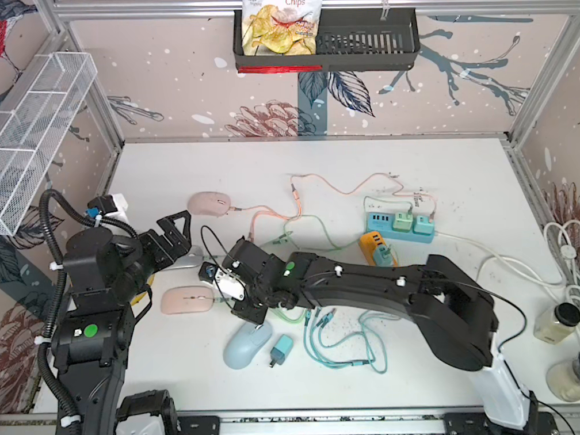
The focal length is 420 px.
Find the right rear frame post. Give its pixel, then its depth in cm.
(556, 64), 106.3 cm
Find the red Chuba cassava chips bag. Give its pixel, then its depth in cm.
(281, 33), 88.4 cm
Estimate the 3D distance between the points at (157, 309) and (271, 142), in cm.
58.6
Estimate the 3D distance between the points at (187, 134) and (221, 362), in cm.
66.4
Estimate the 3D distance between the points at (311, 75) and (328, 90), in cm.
7.3
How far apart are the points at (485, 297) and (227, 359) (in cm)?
52.3
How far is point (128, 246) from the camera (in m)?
0.651
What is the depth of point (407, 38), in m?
0.958
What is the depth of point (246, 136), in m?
1.276
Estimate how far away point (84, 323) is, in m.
0.509
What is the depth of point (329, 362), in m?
0.824
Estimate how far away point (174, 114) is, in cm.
121.5
